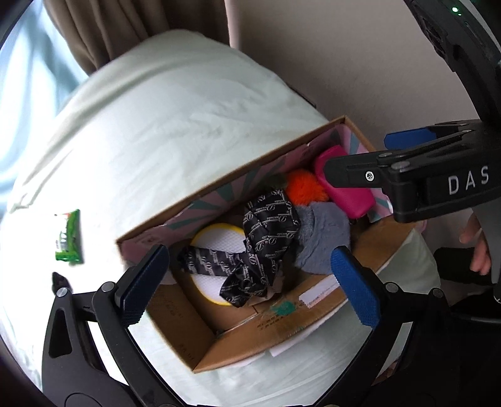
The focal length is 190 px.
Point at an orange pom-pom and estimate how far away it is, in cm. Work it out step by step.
Location: (303, 190)
Edge pixels: (292, 170), (311, 201)
Apparent span = sqrt((311 - 292)^2 + (201 - 170)^2) = 36 px
True span ≈ 4.5 cm
Distance = focal length * true span / apparent span = 190 * 4.5 / 36 = 23.8 cm
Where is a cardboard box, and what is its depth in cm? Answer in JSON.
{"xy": [190, 322], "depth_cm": 19.0}
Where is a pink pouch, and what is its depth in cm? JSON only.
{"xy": [355, 201], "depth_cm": 20.7}
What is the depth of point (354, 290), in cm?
7.6
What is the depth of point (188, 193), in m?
0.289
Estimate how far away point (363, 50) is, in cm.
24.2
